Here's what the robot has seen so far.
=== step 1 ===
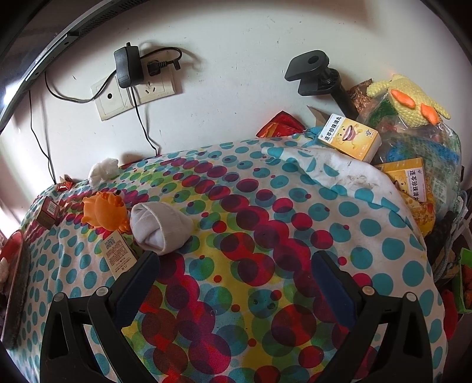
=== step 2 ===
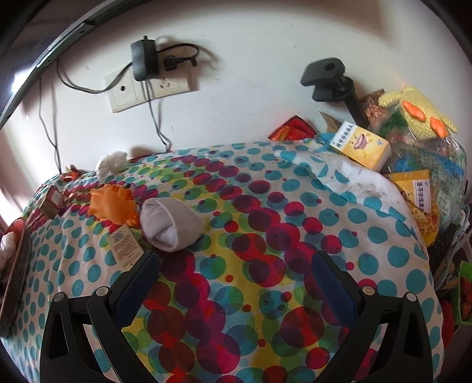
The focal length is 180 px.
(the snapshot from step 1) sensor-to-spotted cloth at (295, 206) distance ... 19 cm
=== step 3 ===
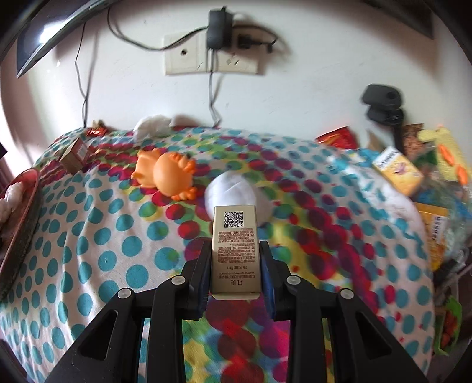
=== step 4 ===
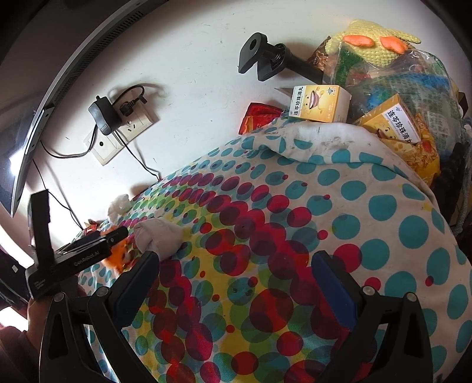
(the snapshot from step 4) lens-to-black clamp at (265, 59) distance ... 23 cm
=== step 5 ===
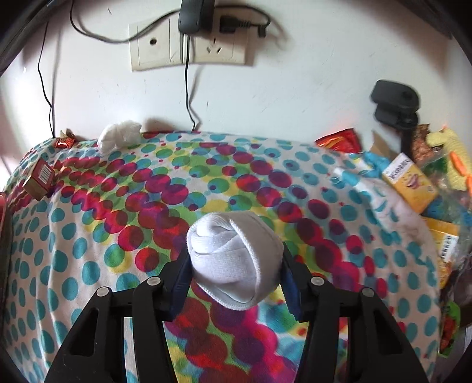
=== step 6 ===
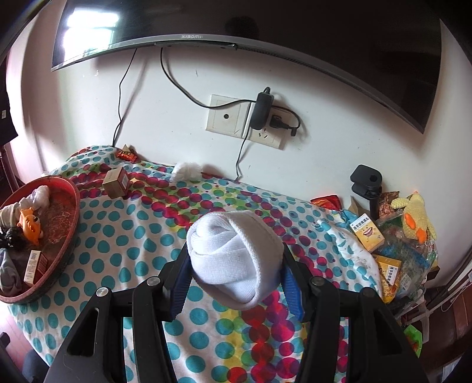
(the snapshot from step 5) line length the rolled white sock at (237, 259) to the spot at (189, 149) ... 20 cm
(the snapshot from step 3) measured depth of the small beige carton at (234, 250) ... 10 cm
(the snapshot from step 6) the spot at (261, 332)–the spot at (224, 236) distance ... 20 cm
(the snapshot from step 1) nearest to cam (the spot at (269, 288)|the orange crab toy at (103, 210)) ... The spot at (269, 288)
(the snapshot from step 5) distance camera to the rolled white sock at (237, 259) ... 9 cm
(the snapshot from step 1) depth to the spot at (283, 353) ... 9 cm
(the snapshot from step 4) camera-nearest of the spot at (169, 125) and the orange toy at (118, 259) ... The orange toy at (118, 259)
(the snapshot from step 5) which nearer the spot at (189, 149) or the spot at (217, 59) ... The spot at (217, 59)
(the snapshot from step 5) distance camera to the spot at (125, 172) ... 21 cm
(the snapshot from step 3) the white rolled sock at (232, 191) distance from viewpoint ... 16 cm
